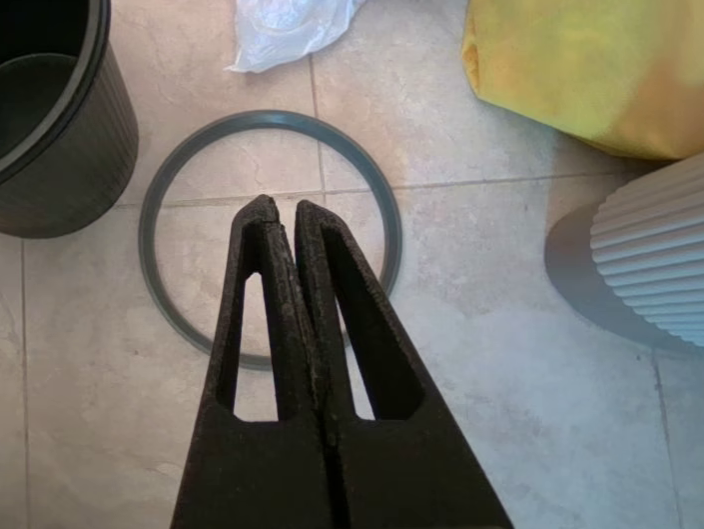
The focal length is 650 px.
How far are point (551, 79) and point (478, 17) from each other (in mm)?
101

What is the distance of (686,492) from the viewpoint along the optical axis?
0.662 metres

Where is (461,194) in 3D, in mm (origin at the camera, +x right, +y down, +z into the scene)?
(107, -71, 662)

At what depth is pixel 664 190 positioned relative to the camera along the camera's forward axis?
491 mm

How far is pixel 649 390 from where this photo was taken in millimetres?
669

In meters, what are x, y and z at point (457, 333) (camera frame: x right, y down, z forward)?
(0.100, 0.066, 0.648)

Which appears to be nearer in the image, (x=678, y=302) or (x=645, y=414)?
(x=678, y=302)

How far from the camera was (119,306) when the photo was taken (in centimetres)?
60.5

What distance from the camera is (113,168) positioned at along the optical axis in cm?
53.3

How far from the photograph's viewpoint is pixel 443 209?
0.658m

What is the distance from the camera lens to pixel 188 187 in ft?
2.052

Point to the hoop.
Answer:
(270, 117)

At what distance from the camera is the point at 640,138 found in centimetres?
55.8

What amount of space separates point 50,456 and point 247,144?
0.363 meters

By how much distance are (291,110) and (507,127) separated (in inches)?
8.66

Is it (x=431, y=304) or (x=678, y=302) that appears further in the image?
(x=431, y=304)

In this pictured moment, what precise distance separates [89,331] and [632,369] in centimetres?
53.1
